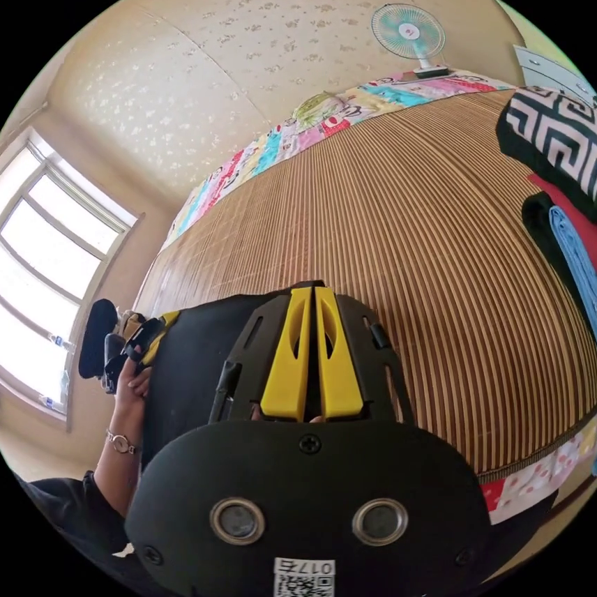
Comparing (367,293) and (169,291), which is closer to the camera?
(367,293)

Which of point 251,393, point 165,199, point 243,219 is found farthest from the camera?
point 165,199

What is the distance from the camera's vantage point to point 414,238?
0.202 meters

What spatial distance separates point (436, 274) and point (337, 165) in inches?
13.39

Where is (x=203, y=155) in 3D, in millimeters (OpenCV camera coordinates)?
(-718, -1038, 1123)

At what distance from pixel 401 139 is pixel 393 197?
0.215 m

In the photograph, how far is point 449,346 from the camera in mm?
137

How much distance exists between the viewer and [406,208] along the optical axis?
22.7cm

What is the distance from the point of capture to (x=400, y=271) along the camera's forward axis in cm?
19.4

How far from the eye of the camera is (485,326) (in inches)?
4.86

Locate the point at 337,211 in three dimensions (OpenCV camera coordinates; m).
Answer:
(0.063, -0.142, 0.298)

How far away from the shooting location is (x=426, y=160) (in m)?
0.241

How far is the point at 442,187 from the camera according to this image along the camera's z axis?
0.204m

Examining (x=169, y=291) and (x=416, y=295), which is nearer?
(x=416, y=295)

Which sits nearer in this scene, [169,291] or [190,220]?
[169,291]

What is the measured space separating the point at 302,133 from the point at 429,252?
79.2 centimetres

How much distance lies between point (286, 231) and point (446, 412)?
1.170ft

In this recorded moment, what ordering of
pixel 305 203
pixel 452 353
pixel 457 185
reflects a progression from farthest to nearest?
pixel 305 203
pixel 457 185
pixel 452 353

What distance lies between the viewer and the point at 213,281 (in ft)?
1.388

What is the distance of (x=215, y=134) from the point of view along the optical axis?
0.990m

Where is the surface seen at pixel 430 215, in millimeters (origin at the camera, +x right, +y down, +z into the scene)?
(166, -105, 199)

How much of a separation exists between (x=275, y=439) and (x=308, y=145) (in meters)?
0.728

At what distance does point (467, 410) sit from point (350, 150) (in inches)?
20.27
